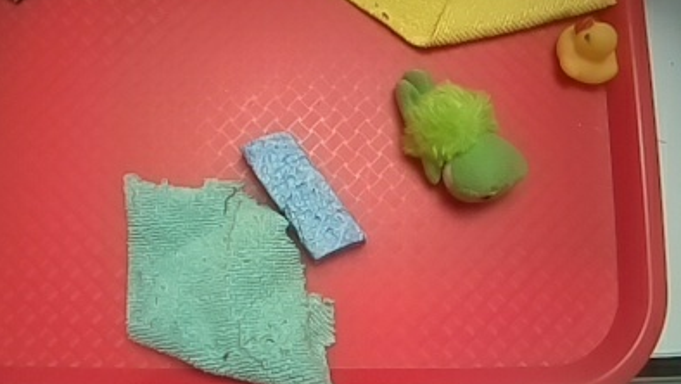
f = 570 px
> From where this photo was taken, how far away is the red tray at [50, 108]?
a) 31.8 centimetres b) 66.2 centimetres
a
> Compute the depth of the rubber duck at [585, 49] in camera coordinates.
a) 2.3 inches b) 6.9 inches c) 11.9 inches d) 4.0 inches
c
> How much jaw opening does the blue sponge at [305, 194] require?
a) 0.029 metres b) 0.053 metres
a
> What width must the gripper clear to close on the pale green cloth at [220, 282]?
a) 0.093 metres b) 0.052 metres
a
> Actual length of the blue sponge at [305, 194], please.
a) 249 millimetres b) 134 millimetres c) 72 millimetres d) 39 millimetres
c
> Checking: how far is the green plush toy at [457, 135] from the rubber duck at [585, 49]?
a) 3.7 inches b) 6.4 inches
a
